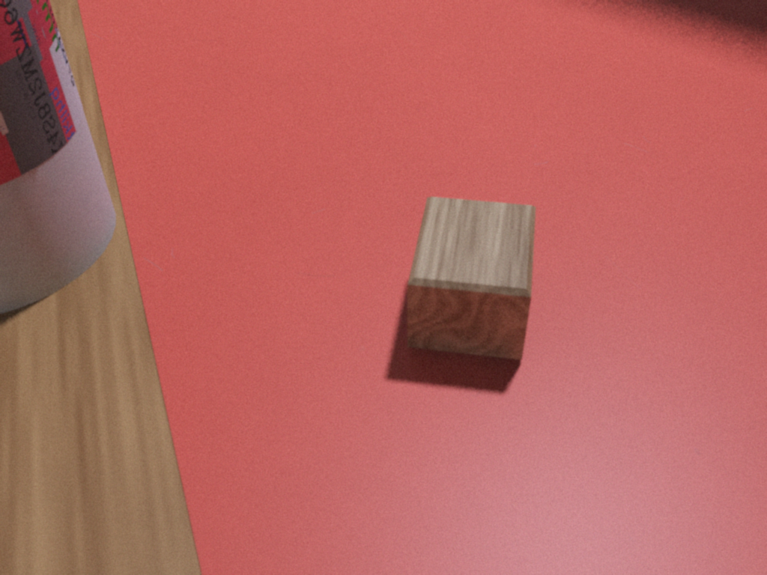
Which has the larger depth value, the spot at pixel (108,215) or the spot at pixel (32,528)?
the spot at pixel (108,215)
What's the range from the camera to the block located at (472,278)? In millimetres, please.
196 millimeters
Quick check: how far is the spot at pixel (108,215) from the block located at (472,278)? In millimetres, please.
125 millimeters
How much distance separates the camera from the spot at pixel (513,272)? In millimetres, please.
197 millimeters
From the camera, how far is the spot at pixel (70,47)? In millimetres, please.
357 millimeters
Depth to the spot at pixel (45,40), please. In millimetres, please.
206 millimeters
